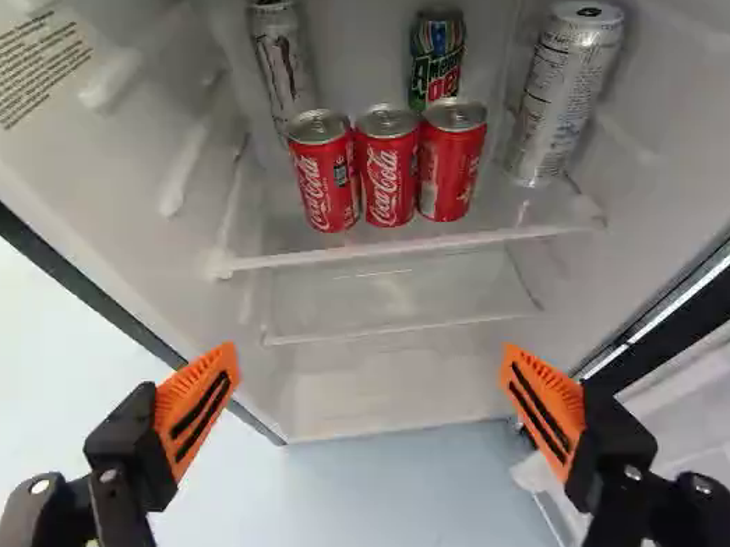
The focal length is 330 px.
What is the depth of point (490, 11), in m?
0.408
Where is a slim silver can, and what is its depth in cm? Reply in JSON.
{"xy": [279, 59], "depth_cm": 34.9}
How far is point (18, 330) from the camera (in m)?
0.751
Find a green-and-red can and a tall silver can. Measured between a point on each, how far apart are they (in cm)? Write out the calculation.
Green-and-red can: pixel (437, 59), depth: about 38.8 cm
Tall silver can: pixel (567, 91), depth: about 28.5 cm
Offset in the image plane: about 13.2 cm
Depth offset = 38.8 - 28.5 = 10.3 cm
Straight-line distance = sqrt(offset in the image plane^2 + depth offset^2) = sqrt(13.2^2 + 10.3^2) = 16.7 cm
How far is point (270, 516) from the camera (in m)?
0.515
